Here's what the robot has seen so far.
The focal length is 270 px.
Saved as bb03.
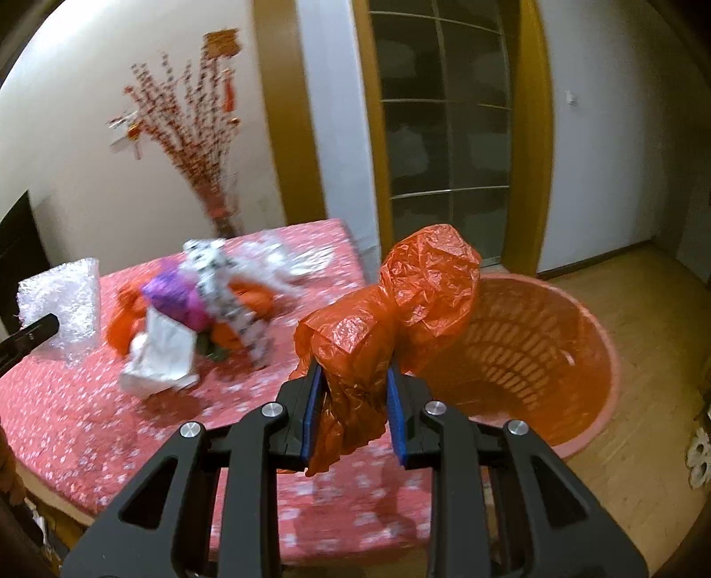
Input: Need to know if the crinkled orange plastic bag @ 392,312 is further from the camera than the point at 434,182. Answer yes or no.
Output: no
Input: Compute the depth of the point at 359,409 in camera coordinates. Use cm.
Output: 10
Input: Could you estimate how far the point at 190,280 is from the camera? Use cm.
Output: 23
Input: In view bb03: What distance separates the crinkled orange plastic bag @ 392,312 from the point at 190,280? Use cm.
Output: 21
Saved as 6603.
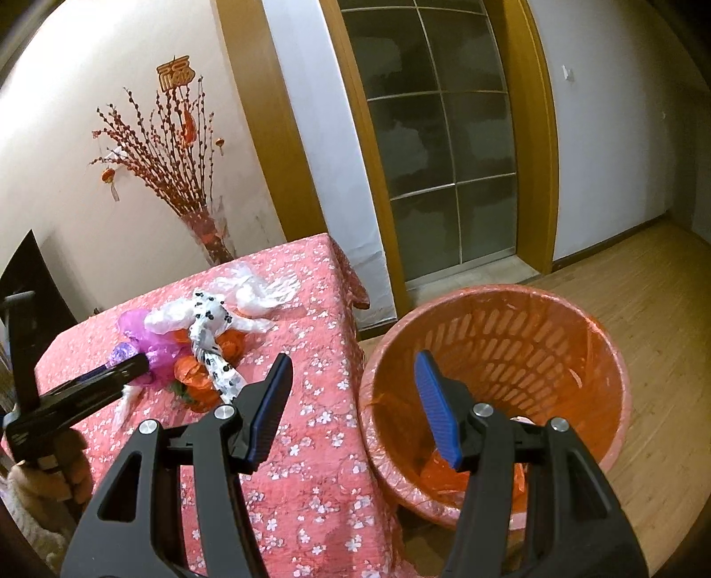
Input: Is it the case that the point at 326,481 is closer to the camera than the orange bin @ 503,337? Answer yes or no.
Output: yes
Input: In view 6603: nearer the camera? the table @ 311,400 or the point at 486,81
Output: table @ 311,400
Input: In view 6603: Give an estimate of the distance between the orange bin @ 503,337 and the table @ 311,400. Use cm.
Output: 27
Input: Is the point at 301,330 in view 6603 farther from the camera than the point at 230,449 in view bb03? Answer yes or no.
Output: yes
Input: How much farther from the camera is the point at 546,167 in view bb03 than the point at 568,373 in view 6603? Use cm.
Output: 84
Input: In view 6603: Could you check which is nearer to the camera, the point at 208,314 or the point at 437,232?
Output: point at 208,314
